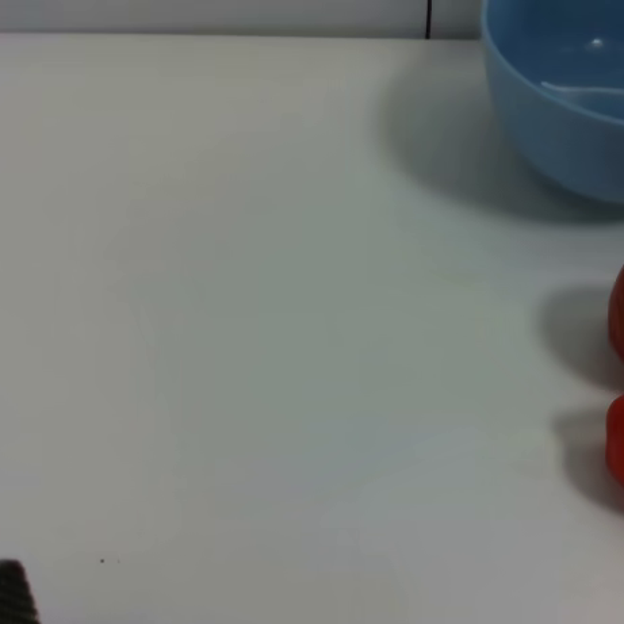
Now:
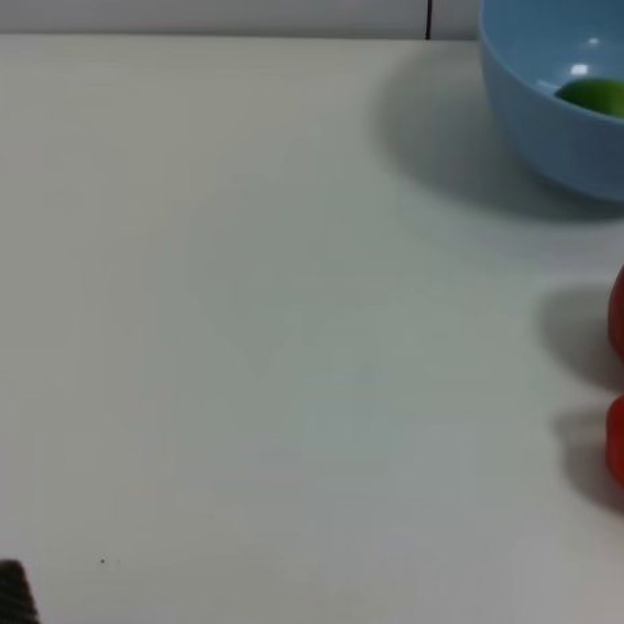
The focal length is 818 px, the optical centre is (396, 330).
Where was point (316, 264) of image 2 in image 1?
[318, 263]
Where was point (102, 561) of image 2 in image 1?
[103, 556]
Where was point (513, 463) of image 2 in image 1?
[514, 462]
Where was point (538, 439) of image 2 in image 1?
[538, 438]
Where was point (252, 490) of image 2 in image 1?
[253, 487]
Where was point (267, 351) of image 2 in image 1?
[269, 349]
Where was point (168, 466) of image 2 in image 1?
[169, 462]
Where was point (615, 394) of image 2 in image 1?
[615, 394]
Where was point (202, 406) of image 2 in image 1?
[203, 403]
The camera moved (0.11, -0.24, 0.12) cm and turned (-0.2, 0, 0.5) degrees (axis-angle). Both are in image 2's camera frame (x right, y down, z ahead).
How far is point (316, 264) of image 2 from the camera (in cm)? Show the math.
In image 1: (318, 263)
Lens distortion: small
Corrected for the turn = (318, 263) rotated by (0.2, 0, -0.5) degrees = (317, 261)
Parallax in y = 261 - 264 = -3 px, too small to triangulate
Depth by eye: about 48.3 cm
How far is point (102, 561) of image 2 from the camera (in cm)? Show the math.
In image 1: (103, 556)
Lens distortion: small
Corrected for the turn = (103, 556) rotated by (0.2, 0, -0.5) degrees = (105, 555)
Parallax in y = 555 - 561 = -6 px, too small to triangulate
Depth by eye: about 36.0 cm
